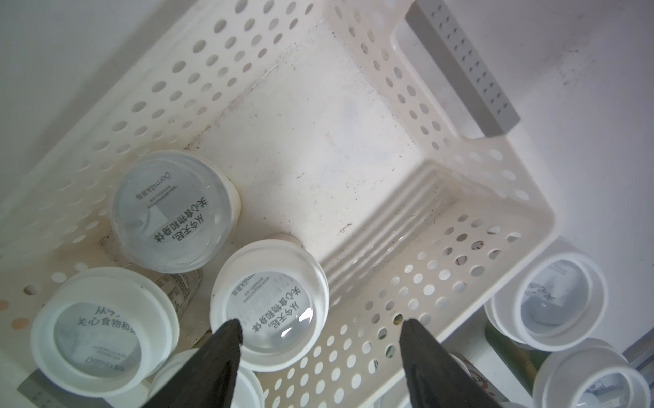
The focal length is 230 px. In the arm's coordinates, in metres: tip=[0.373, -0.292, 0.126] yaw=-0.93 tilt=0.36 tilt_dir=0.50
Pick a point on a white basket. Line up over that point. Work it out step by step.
White basket: pixel (312, 112)
Spot straight below the gripper: (319, 286)
Gap right in the image ~ -0.003 m
Gap up in the image ~ 0.108 m
Image right, in the arm's axes = (cos(yaw), sin(yaw)) = (cos(-0.93), sin(-0.93)) = (0.598, -0.802)
Image up, in the arm's axes = (-sin(yaw), cos(yaw)) = (0.802, 0.598)
Move = gap right * image right + gap up * image up = -0.003 * (0.598, -0.802) + 0.108 * (0.802, 0.598) = (0.085, 0.067) m
Goal = tip + move = (0.373, -0.292) + (0.085, 0.067) = (0.458, -0.225) m
Length of the move = sqrt(0.085**2 + 0.067**2) = 0.108 m
Already lined up (within 0.02 m)? 0.108 >= 0.02, so no
